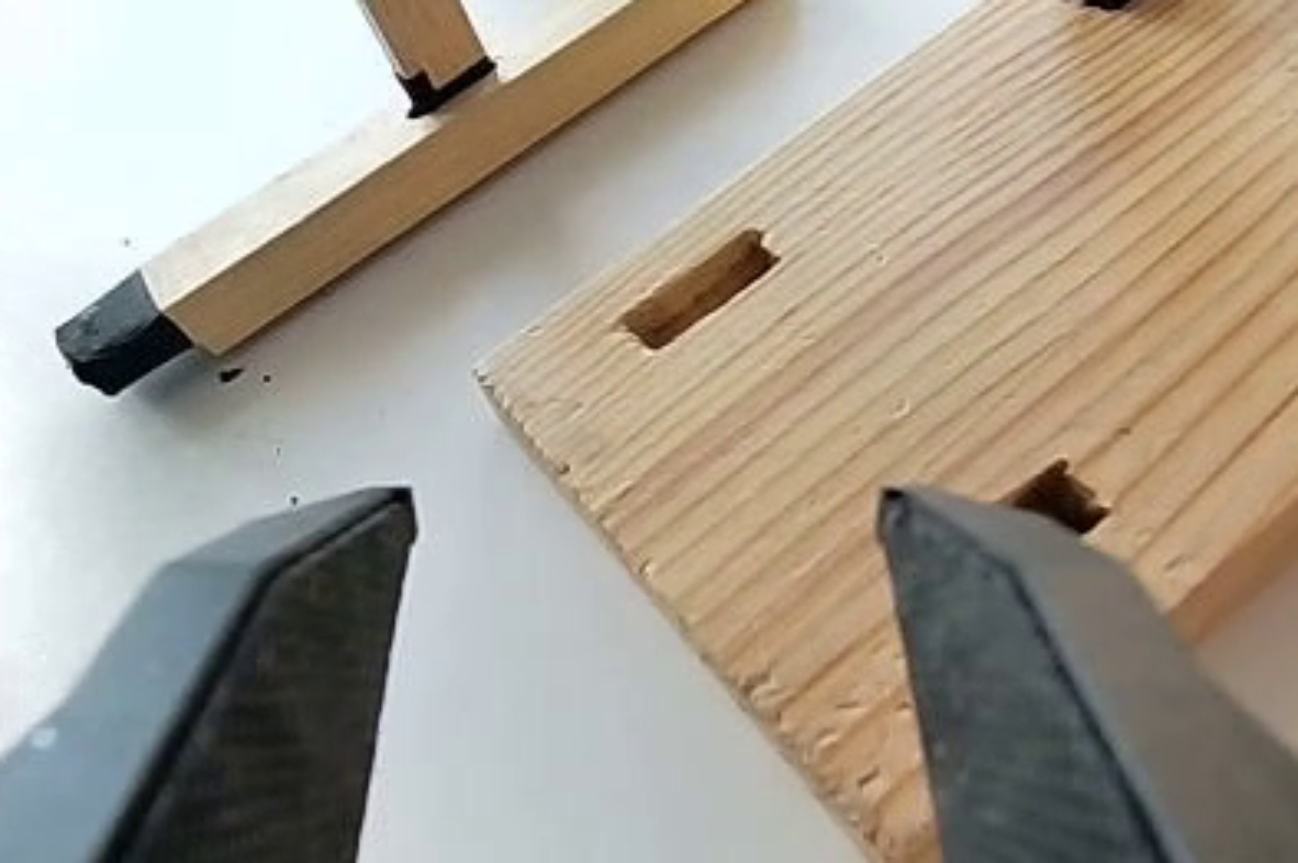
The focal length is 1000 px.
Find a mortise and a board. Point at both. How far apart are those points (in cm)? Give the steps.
Mortise: at (746, 261), depth ≈ 21.9 cm
Board: at (1148, 265), depth ≈ 18.1 cm
Offset in the image plane ≈ 7.1 cm
Depth offset = 21.9 − 18.1 = 3.8 cm
Straight-line distance = √(offset in the image plane² + depth offset²) = √(7.1² + 3.8²) = 8.1 cm
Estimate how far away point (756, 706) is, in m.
0.163
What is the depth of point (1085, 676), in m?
0.065
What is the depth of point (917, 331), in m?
0.189
